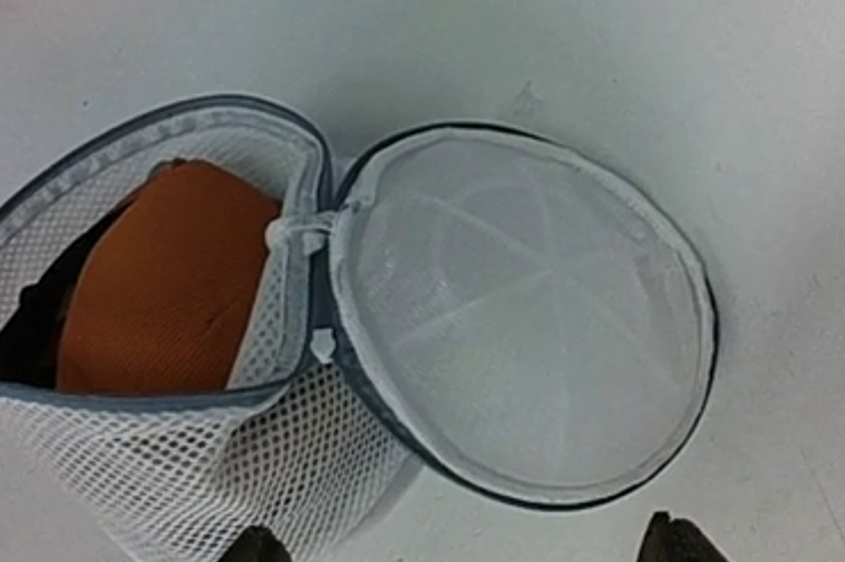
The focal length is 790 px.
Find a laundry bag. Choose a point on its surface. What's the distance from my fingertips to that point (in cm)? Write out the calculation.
Where the fingertips would meet: pixel (468, 561), depth ≈ 9.4 cm
Laundry bag: pixel (483, 309), depth ≈ 25.7 cm
Ahead = object depth − fingertip depth = 25.7 − 9.4 = 16.3 cm
Right of the fingertips ≈ 0.6 cm
Down from the fingertips ≈ -0.5 cm
Distance = √(ahead² + right² + down²) = √(16.3² + 0.6² + (-0.5)²) = 16.3 cm
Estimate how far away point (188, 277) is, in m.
0.262
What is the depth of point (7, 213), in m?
0.289
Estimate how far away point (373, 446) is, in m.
0.285
